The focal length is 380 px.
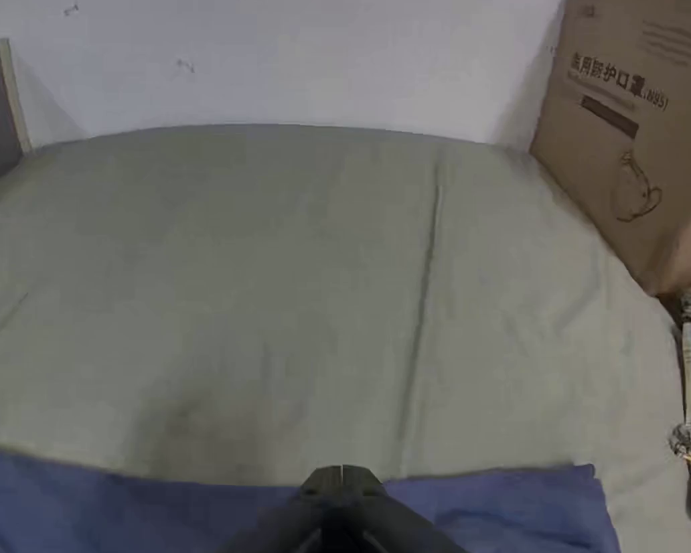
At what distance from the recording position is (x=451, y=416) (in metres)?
0.30

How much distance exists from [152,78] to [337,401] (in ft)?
3.16

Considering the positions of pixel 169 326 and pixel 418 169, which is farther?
pixel 418 169

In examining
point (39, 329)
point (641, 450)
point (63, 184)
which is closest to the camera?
point (641, 450)

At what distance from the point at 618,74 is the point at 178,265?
842 millimetres

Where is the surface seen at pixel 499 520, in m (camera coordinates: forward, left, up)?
(0.228, -0.116, -0.178)

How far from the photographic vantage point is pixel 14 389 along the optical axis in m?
0.28

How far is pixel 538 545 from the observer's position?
0.21m

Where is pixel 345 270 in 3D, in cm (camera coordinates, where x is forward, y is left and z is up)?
(45.4, 0.0, 0.7)

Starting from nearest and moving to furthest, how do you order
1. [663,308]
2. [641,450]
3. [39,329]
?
[641,450]
[39,329]
[663,308]

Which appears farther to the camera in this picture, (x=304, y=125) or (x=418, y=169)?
(x=304, y=125)

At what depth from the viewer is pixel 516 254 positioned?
519 mm

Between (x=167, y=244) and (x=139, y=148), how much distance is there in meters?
0.47

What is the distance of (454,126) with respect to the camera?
0.93 metres

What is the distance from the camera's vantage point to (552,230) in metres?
0.59

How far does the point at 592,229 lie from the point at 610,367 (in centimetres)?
37.1

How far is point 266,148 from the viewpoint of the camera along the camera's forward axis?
77.6cm

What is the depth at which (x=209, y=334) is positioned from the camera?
14.17 inches

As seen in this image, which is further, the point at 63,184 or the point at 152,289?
the point at 63,184

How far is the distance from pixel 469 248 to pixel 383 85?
571 mm

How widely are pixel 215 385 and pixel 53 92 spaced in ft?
3.61

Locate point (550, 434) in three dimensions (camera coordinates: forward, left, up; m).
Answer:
(0.293, -0.188, -0.139)

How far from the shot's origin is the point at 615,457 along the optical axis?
0.897 feet
